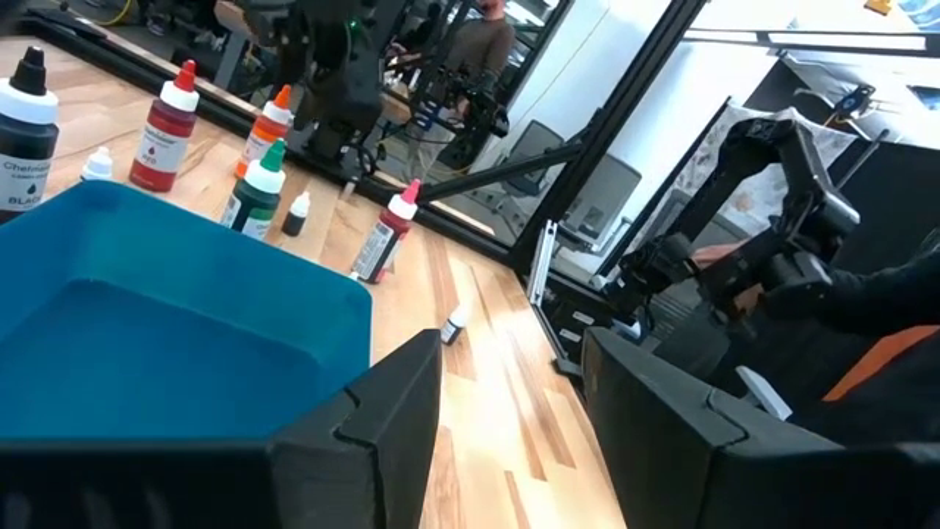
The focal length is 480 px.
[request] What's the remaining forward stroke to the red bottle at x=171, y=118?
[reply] 33.2 centimeters
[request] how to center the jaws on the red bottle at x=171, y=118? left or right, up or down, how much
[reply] 27.4 centimeters to the left / 3.9 centimeters up
